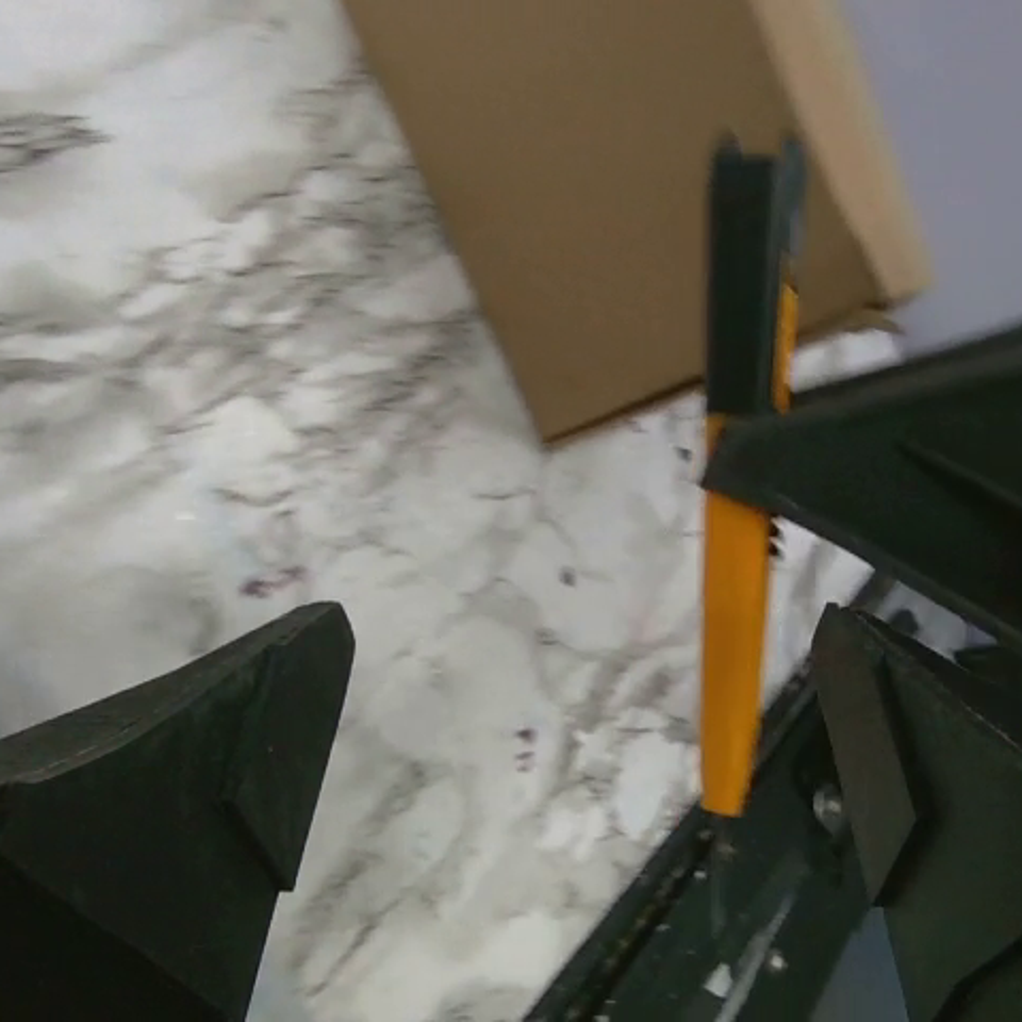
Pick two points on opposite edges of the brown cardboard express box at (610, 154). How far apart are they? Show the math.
True size ≈ 19.3 cm
Endpoints: (446, 221), (857, 56)
Apparent size = √((857 − 446)² + (221 − 56)²) = 443 px
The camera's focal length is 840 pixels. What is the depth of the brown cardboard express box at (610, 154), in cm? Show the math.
Distance from the camera = focal length × true size / apparent size = 840 × 19.3 / 443 = 36.6 cm
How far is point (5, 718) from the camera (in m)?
0.245
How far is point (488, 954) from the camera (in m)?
0.341
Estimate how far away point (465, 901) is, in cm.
33.9
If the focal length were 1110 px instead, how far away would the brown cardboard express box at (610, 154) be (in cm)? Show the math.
Distance from the camera = focal length × true size / apparent size = 1110 × 19.3 / 443 = 48.4 cm
